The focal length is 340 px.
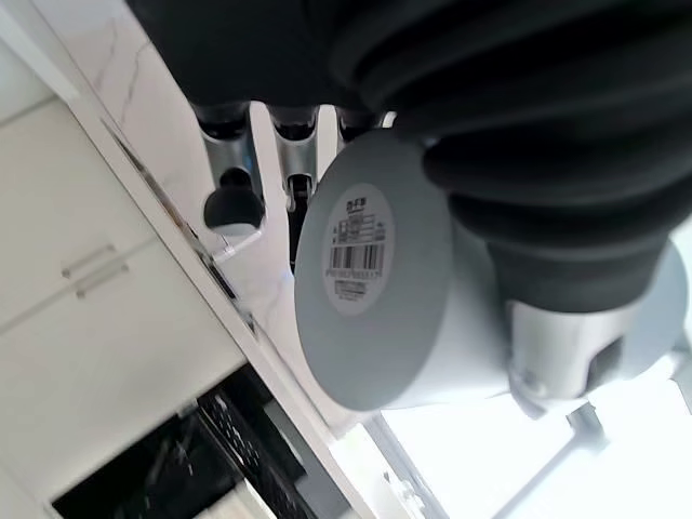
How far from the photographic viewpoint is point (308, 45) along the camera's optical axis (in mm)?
60

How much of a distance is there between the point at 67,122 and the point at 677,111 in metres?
1.132

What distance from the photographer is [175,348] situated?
2.872 ft

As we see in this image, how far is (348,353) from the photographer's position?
9.8cm

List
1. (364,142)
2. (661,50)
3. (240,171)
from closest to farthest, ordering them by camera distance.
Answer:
(661,50)
(364,142)
(240,171)

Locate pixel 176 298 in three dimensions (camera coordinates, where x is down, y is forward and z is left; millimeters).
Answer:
(49, 879, 456)

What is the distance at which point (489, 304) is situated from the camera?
2.98 inches

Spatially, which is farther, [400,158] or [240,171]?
[240,171]

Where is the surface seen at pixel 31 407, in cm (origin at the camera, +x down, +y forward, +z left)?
(29.8, 79.1, 75.1)

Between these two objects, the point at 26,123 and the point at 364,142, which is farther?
the point at 26,123

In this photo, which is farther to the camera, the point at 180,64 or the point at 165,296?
the point at 165,296

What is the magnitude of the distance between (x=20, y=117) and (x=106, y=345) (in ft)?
1.910

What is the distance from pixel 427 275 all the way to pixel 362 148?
4.2 centimetres

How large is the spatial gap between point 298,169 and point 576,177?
0.382 feet

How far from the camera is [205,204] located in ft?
0.457

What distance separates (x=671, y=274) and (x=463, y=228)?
6.1 cm

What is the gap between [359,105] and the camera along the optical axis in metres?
0.079

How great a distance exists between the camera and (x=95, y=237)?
83.6cm

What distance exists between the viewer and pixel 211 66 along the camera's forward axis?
0.071 meters

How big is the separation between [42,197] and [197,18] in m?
1.044

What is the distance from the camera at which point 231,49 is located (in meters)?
0.066

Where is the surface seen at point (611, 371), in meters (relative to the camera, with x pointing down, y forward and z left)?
(0.020, 0.074, -0.056)

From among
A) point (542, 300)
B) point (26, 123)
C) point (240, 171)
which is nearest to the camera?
point (542, 300)
